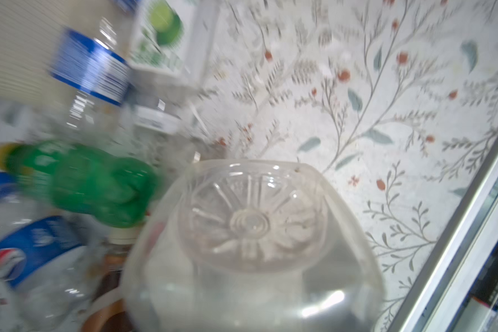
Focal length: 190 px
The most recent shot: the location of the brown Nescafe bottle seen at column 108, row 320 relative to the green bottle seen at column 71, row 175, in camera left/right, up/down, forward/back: 2.7 centimetres right, 12.0 centimetres down and 0.6 centimetres forward
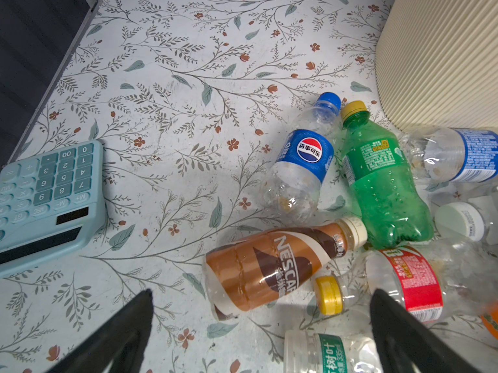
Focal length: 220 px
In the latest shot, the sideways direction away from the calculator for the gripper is right.
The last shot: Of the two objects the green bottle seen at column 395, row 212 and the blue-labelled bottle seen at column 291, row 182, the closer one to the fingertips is the blue-labelled bottle.
